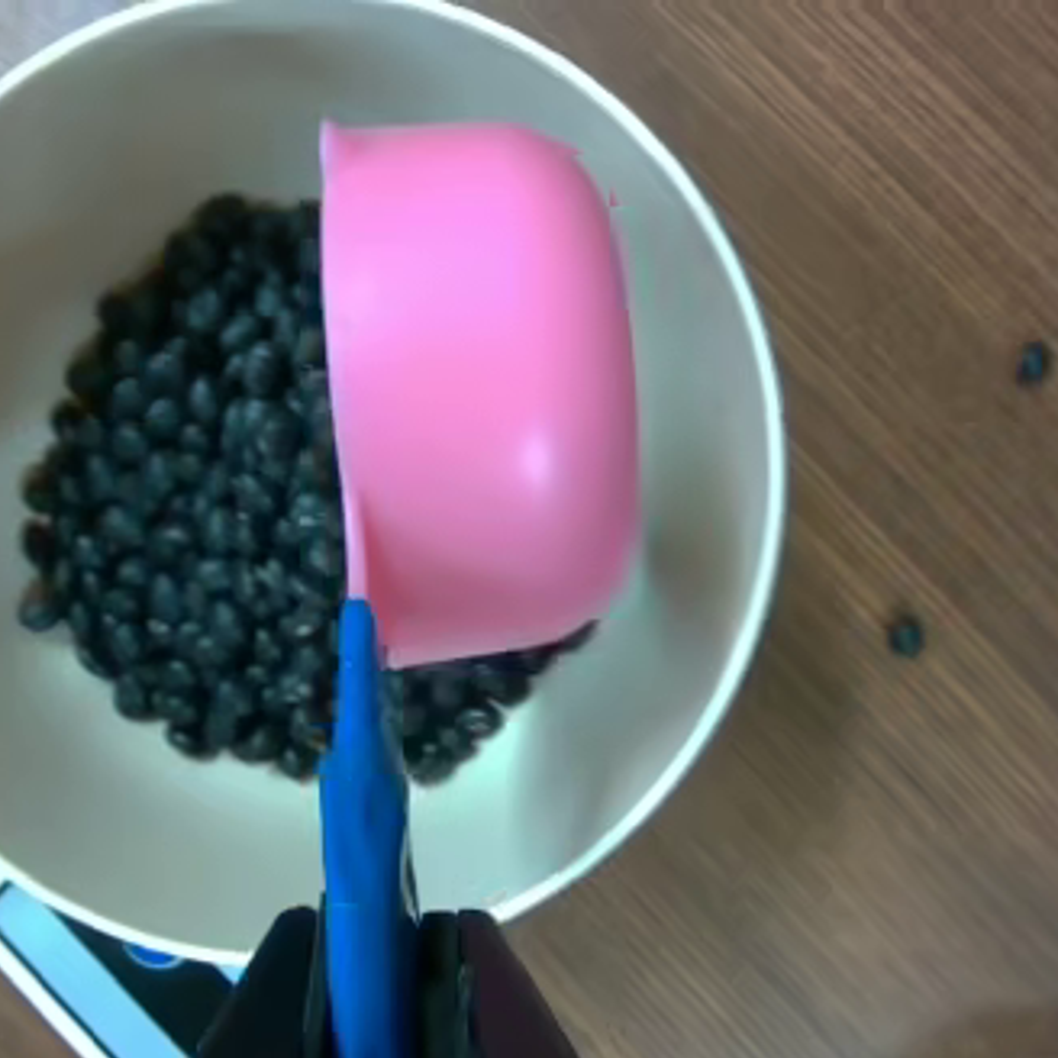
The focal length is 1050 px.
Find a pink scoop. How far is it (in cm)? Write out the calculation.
Location: (479, 327)
Edges: (335, 397), (630, 373)
Size in the image = sqrt((630 - 335)^2 + (397 - 373)^2) = 296 px
Physical size ≈ 3.8 cm
Depth = focal length * physical size / size in the image = 1050 * 3.8 / 296 = 13.5 cm
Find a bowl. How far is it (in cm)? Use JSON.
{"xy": [169, 108], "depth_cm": 20.0}
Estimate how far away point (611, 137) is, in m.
0.174
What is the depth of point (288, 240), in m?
0.227
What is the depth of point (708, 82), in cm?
27.2
